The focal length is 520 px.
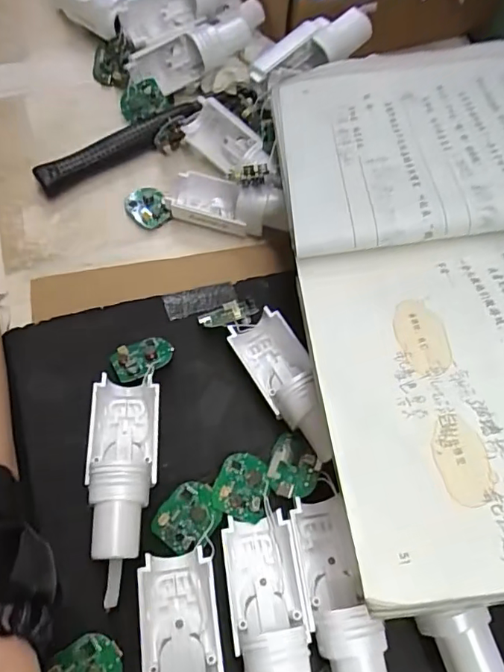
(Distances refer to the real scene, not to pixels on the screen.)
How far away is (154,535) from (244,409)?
0.271ft

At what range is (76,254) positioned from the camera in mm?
349

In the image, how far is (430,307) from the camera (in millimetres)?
237

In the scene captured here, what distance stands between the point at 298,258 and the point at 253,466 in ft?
0.375

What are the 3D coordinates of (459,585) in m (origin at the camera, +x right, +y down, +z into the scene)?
(0.072, 0.087, 0.180)

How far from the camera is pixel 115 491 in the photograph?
238mm

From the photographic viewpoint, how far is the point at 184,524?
263mm

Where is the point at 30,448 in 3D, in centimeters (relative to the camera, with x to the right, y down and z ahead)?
(-11.9, 6.1, 27.9)

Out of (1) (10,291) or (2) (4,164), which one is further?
(2) (4,164)

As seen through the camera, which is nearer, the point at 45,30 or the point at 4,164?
the point at 4,164

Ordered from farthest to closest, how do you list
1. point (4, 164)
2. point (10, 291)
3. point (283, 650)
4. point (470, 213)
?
point (4, 164) → point (10, 291) → point (470, 213) → point (283, 650)

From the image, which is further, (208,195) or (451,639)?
(208,195)

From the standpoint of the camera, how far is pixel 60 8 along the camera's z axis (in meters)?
0.442

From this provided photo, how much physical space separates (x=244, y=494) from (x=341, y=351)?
0.094m

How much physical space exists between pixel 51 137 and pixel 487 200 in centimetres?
29.8

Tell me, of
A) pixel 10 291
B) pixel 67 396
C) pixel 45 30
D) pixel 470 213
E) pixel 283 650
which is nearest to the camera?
pixel 283 650

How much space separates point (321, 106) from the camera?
1.072ft

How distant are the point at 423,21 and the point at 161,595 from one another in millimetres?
453

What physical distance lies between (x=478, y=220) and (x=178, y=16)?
289 mm

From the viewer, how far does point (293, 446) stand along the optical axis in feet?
0.927

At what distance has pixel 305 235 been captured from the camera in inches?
10.57

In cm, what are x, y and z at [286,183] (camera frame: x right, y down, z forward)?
(2.0, -8.9, 30.1)

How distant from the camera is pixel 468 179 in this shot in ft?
0.887
